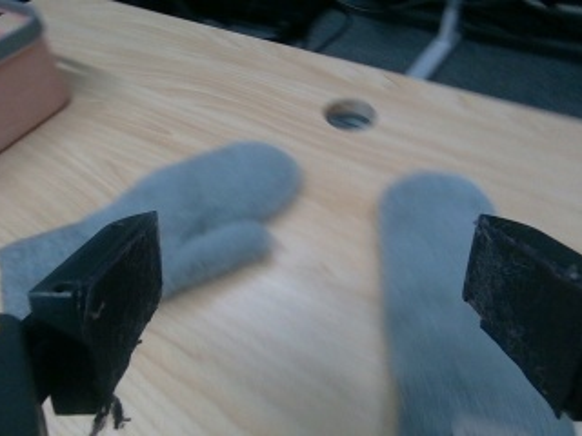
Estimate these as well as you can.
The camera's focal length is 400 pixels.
Which has the lower depth value, the point at x=339, y=329 or the point at x=82, y=138? Answer: point at x=339, y=329
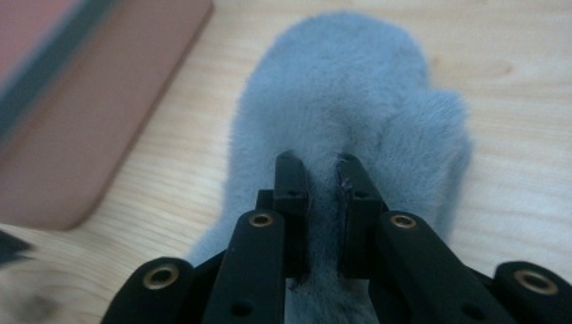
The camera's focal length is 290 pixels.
Which has the lower depth value, the point at x=327, y=230 or the point at x=53, y=254? Answer: point at x=327, y=230
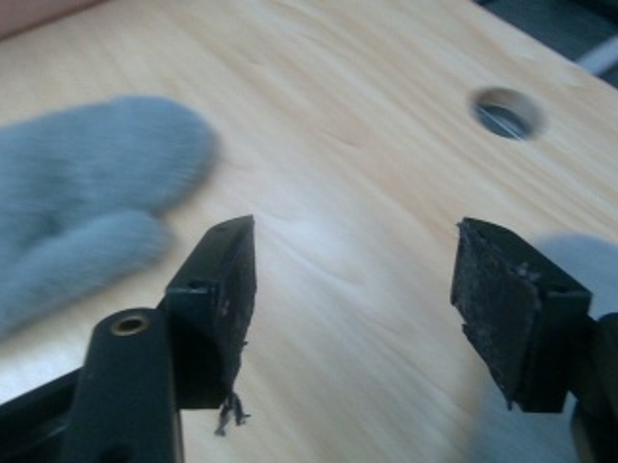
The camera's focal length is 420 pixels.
Which has the lower depth value, the point at x=559, y=108 or the point at x=8, y=222? Answer: point at x=8, y=222
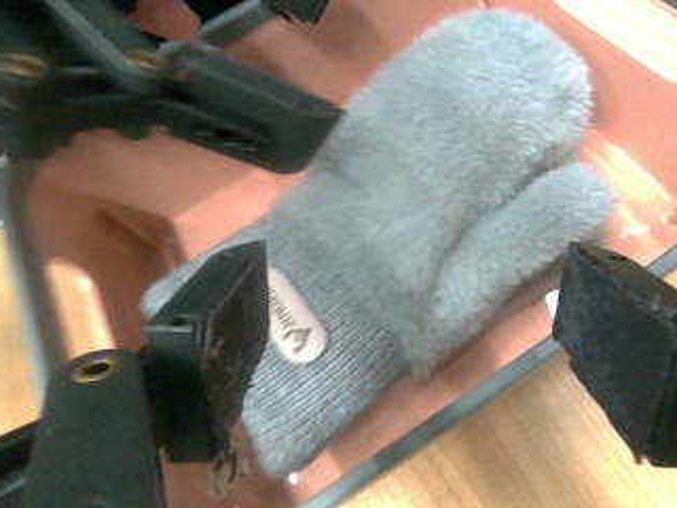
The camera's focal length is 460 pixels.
Which has the lower depth value, the point at x=360, y=128 or the point at x=250, y=331? Answer: point at x=250, y=331
